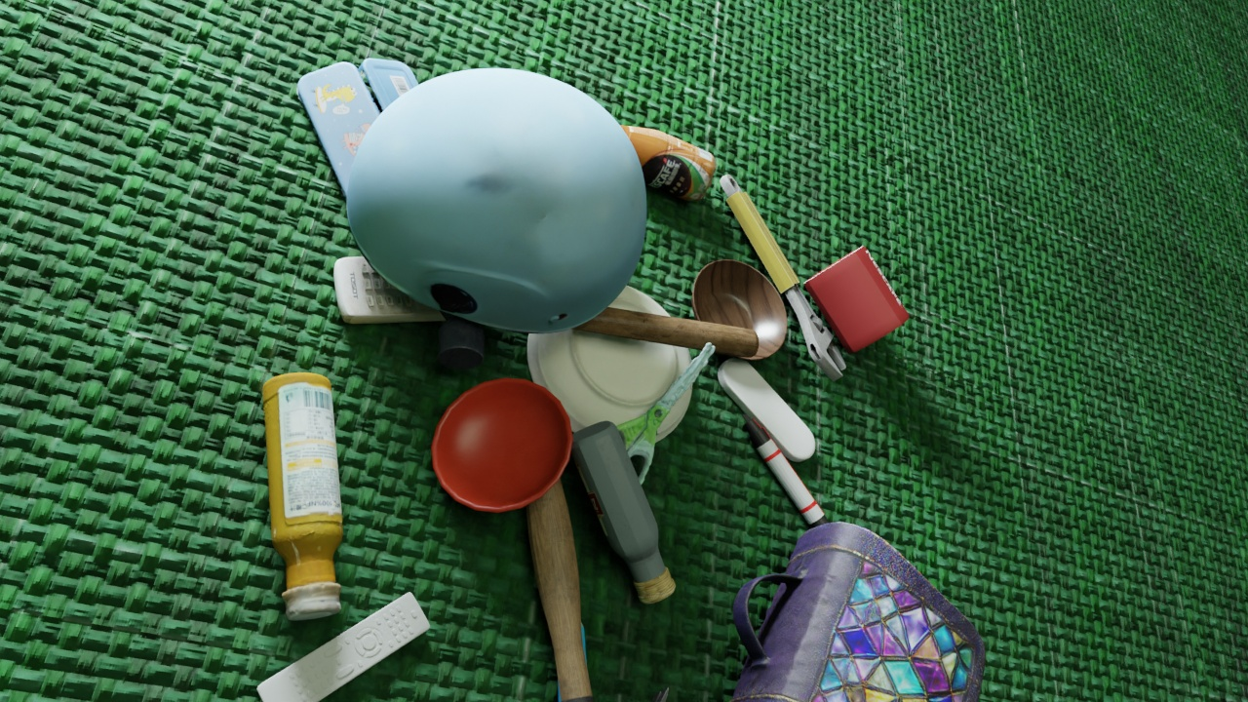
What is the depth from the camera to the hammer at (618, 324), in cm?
85.2
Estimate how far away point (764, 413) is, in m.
0.949
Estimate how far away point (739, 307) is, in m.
0.958
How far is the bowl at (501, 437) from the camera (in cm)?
77.4
